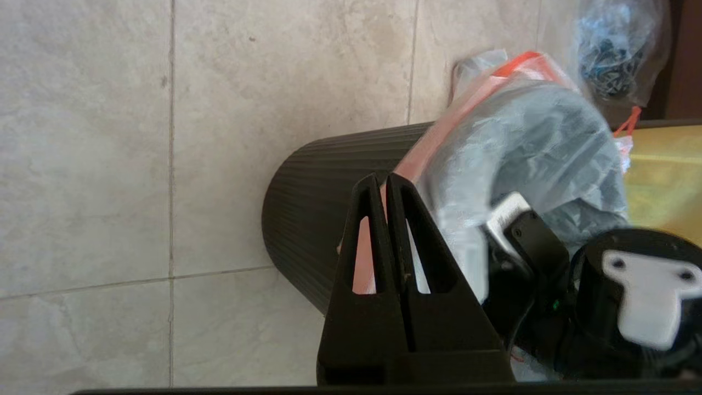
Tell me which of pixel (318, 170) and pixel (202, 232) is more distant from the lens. Of pixel (318, 170) and pixel (202, 232), the more remote from the camera is pixel (202, 232).
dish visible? No.
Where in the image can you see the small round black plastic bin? (324, 219)
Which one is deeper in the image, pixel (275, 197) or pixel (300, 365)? Of the pair pixel (300, 365) and pixel (275, 197), the one farther out is pixel (300, 365).
